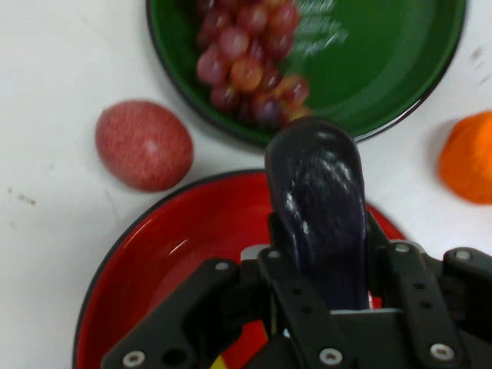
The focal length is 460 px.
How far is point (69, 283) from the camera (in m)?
0.332
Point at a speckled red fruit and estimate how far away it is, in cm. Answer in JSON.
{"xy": [144, 145], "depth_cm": 28.4}
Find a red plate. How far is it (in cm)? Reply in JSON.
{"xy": [214, 218], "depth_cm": 32.5}
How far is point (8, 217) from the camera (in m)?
0.337
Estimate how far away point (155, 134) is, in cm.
28.8
